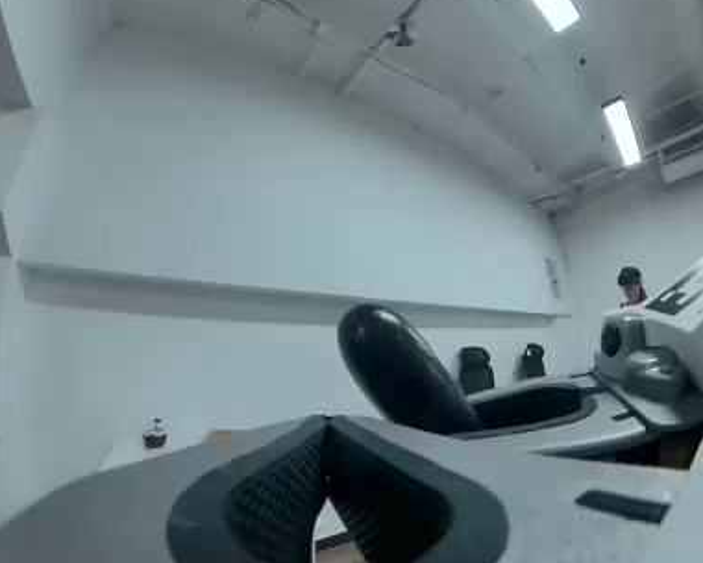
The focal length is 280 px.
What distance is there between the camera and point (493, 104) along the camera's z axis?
2.539m

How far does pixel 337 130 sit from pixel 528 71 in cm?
200.4

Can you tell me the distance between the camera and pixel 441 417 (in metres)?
0.125

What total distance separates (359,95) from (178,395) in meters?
2.638

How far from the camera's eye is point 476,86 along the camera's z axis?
7.613 ft

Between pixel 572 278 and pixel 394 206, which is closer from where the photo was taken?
pixel 394 206

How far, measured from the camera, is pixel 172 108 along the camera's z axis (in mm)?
1318

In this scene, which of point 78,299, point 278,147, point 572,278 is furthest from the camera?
point 572,278

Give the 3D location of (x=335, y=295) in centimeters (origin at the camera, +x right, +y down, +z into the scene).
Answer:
(-9.1, 8.2, 163.1)

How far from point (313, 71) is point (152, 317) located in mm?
2158

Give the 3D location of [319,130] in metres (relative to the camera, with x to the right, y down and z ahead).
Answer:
(-0.224, -1.111, 1.893)

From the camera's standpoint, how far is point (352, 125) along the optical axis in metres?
2.106

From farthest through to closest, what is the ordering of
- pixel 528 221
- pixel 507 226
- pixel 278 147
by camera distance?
1. pixel 528 221
2. pixel 507 226
3. pixel 278 147

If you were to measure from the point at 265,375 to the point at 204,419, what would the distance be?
391mm

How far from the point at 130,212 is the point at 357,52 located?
1959 millimetres

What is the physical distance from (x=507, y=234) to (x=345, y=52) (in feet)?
8.466

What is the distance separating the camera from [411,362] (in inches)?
5.11

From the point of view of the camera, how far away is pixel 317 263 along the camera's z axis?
159.8 centimetres

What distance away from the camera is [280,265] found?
1468mm

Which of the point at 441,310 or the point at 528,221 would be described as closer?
the point at 441,310

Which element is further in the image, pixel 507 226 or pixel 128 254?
pixel 507 226

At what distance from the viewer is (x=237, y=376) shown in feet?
4.389

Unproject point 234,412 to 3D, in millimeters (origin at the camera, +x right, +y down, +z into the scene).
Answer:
(-592, 674, 1277)
